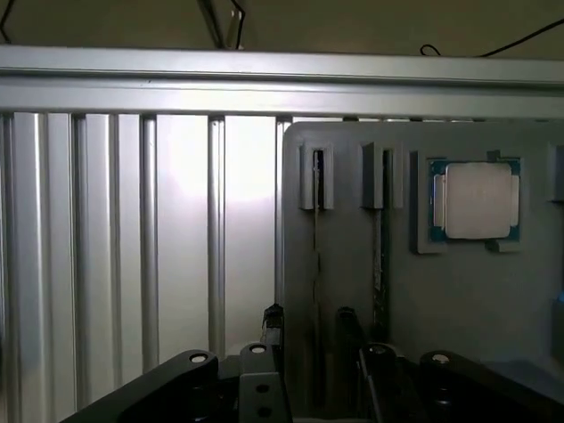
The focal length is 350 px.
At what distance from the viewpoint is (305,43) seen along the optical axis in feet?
3.405

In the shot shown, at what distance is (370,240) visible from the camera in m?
0.201

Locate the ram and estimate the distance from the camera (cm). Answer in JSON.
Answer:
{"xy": [316, 239], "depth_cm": 19.7}

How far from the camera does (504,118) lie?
212 mm

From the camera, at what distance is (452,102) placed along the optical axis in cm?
21.1

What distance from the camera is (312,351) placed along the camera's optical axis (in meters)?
0.194

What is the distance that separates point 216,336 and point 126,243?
77 millimetres

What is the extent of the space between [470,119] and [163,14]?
42.40 inches

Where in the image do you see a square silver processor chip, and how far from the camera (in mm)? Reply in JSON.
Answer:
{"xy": [477, 201], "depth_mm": 190}

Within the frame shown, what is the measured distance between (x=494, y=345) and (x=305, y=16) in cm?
106.1

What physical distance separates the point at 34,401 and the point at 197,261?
0.126 metres

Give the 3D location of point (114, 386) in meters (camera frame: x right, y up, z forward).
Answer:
(-0.099, -0.104, 0.203)

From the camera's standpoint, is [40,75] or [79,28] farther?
[79,28]

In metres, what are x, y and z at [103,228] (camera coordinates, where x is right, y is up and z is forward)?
(-0.103, -0.010, 0.202)

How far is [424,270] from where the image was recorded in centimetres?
20.3

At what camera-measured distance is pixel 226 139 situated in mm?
205

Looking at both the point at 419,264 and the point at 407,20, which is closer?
the point at 419,264

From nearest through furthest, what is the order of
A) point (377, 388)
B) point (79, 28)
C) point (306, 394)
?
point (377, 388) → point (306, 394) → point (79, 28)

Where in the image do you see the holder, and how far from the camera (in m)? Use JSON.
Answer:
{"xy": [352, 222], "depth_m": 0.200}

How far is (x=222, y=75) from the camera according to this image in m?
0.203
